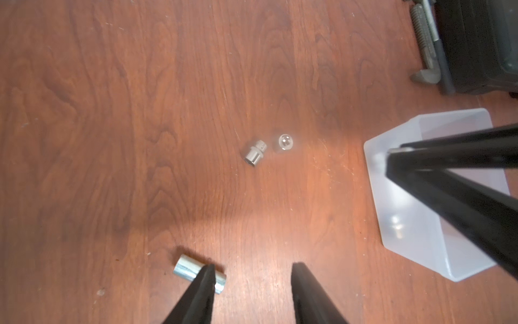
**What distance along the pointing axis separates the jaws from the long socket at (186, 269), in cm?**
The long socket at (186, 269) is 4.5 cm ahead.

**How big is the sideways gap from the hand to the long socket at (186, 269), and which way, in cm?**
Just about 6.2 cm to the left.

**Vertically, in the gripper's view, how far is the long socket at (186, 269) from the jaws' center line, in cm?**
The long socket at (186, 269) is 6.4 cm down.

